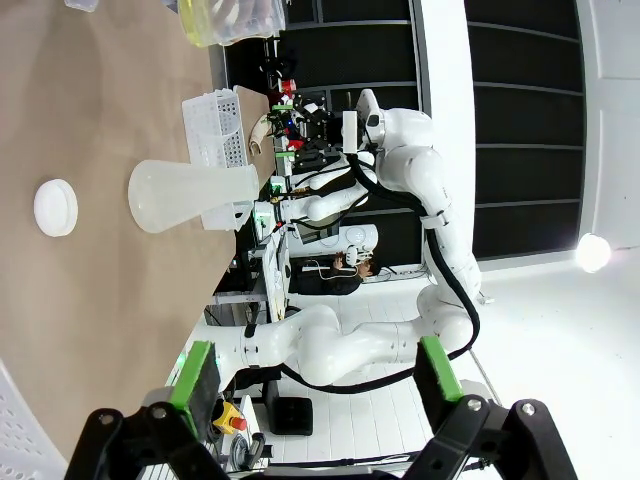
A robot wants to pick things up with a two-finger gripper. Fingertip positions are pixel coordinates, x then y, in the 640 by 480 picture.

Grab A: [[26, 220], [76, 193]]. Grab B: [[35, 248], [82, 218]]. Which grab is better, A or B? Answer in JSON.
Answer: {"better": "A", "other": "slips"}

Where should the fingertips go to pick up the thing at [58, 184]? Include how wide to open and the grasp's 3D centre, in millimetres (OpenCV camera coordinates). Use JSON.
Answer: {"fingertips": [[49, 170], [60, 246]], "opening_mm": 72, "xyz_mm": [-246, -35, 272]}

